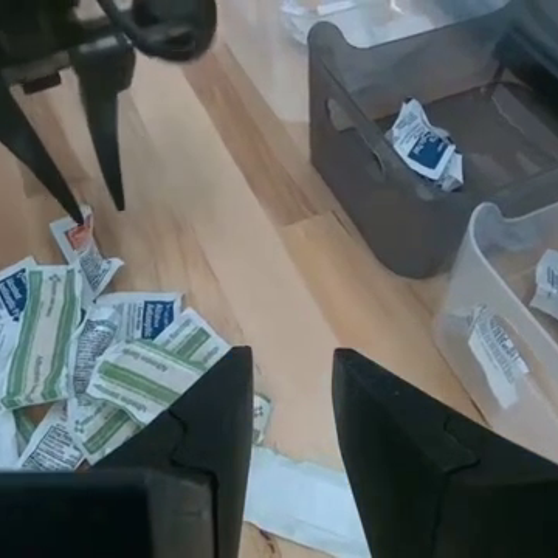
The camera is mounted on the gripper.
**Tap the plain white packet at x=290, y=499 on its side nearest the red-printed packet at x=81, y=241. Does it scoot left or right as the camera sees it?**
right

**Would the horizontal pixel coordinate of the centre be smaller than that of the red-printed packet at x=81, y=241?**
no

